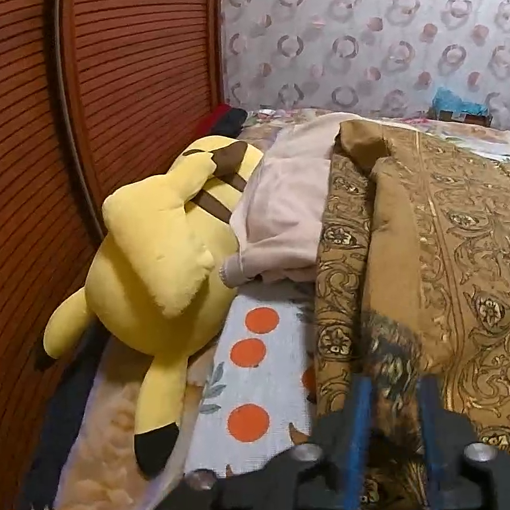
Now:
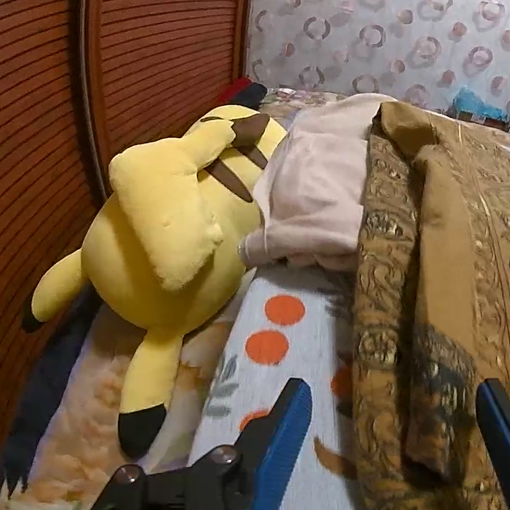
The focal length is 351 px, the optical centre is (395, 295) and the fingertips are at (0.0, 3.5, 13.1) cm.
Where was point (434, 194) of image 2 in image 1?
[382, 203]
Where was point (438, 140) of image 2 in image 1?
[390, 152]
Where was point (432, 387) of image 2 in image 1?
[374, 359]
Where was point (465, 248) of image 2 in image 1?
[410, 246]
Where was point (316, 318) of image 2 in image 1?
[289, 324]
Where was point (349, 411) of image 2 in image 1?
[314, 398]
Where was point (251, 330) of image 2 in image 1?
[234, 340]
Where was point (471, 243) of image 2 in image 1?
[416, 241]
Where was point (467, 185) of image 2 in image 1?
[416, 190]
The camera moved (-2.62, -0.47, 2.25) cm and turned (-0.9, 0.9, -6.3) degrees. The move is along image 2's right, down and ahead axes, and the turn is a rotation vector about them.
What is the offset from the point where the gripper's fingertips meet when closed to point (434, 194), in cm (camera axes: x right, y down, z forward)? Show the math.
Same point in image 1: (382, 203)
Lens distortion: small
Corrected for the turn = (382, 203) rotated by (0.9, -0.9, 6.3) degrees = (387, 196)
Parallax in x = 387 - 434 = -47 px
Pixels from centre = 387 - 395 = -8 px
Depth = (focal length * move right - pixels from centre * move ahead) / parallax = (351 * (-2.62) - (-8) * 2.25) / (-47) = (-919.62 - (-18)) / (-47) = -901.62 / (-47) = 19.2 cm
Right of the camera ≈ 2.2 cm
Down from the camera ≈ -5.7 cm
From the fingertips = (right, down, depth) - fingertips = (2.2, -5.7, 19.2) - (0.0, 3.5, 13.1) = (2.2, -9.2, 6.1) cm
Is that point where the fingertips would close? no
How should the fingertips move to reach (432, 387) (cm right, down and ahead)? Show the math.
Same point in image 1: (374, 359)
Lens distortion: small
Corrected for the turn = (374, 359) rotated by (0.9, -0.9, 6.3) degrees = (362, 350)
Parallax in x = 362 - 432 = -70 px
Pixels from centre = 362 - 395 = -33 px
Depth = (focal length * move right - pixels from centre * move ahead) / parallax = (351 * (-2.62) - (-33) * 2.25) / (-70) = (-919.62 - (-74.25)) / (-70) = -845.37 / (-70) = 12.1 cm
Right of the camera = (x - centre x) * depth / focal length = (432 - 395) * 12.1 / 351 = 1.3 cm
Down from the camera = (y - centre y) * depth / focal length = (387 - 295) * 12.1 / 351 = 3.2 cm
From the fingertips = (right, down, depth) - fingertips = (1.3, 3.2, 12.1) - (0.0, 3.5, 13.1) = (1.3, -0.3, -1.0) cm
Is that point where the fingertips would close? yes
